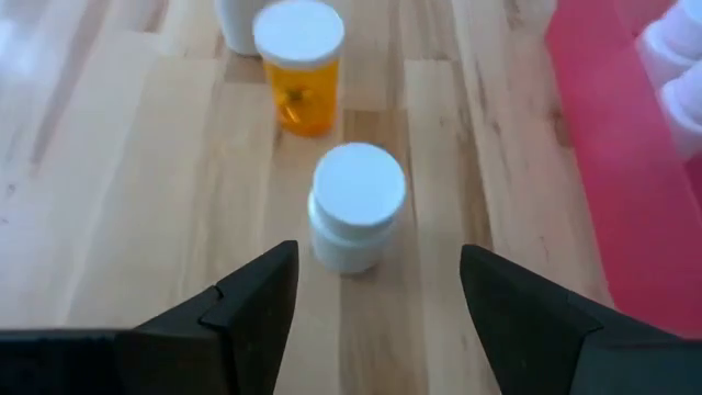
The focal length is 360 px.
<question>Length of the straight line joining the surface at (263, 72) and the surface at (501, 374)?</question>
<answer>Just about 230 millimeters.</answer>
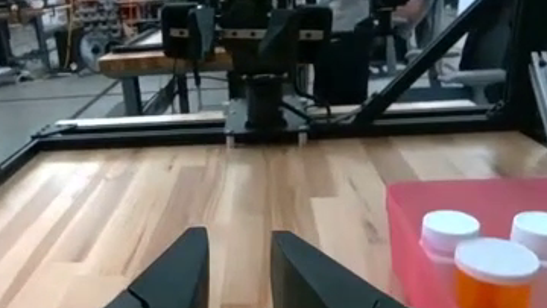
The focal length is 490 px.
<question>Length of the straight line joining the surface at (277, 135) and the surface at (281, 49)?</question>
<answer>Just about 238 millimeters.</answer>
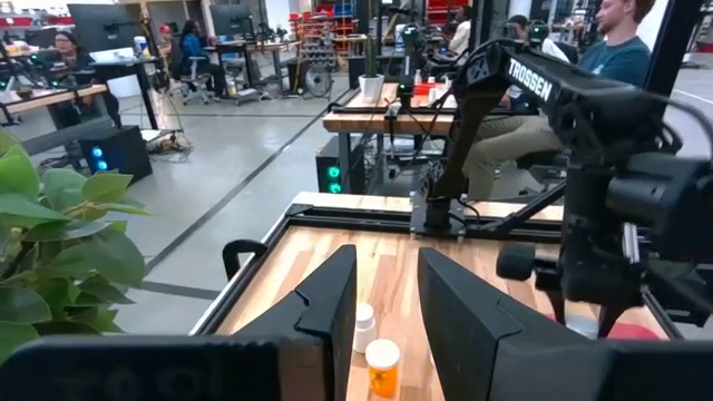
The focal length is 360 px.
<question>Length of the straight line joining the surface at (672, 324) and the surface at (193, 177)?</question>
<answer>Just about 3675 millimeters.</answer>
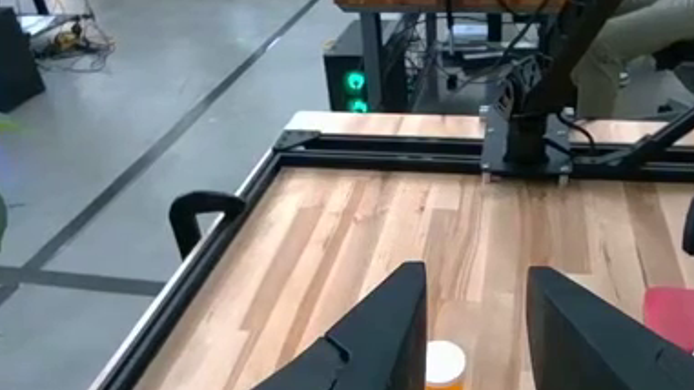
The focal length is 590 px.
<question>Length of the straight line joining the surface at (479, 90) and the surface at (235, 4)?</question>
<answer>Just about 2905 millimeters.</answer>
